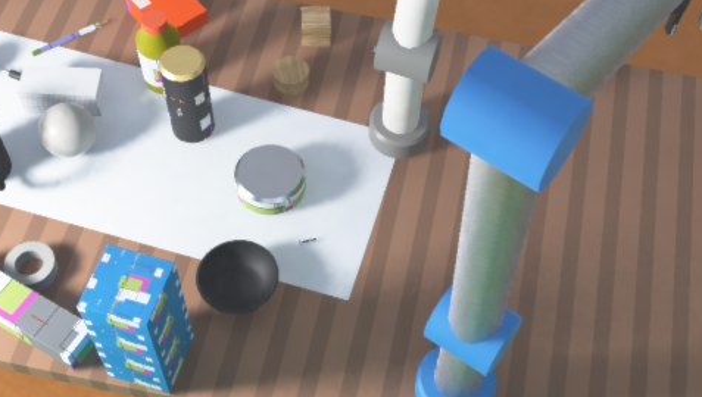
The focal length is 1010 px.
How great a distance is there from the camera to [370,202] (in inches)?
48.35

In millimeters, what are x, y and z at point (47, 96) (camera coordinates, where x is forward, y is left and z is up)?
(1252, 372, 126)

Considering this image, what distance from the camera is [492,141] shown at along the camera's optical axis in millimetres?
596

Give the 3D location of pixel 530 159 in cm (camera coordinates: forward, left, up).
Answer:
(58.7, -10.5, 2.3)

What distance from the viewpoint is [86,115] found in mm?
1217

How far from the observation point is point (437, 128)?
1.289m

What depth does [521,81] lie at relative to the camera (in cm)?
59.2

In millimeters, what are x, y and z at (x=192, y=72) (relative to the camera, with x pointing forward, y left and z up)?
(1155, 181, 144)

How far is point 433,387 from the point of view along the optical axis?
3.511 ft

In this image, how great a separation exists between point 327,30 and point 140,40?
24.4cm

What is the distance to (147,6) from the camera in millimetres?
1347

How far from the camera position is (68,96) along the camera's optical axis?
1250 mm

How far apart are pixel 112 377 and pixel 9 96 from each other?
1.362ft

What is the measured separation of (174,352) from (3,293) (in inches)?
8.11

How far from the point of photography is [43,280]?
1.145 metres
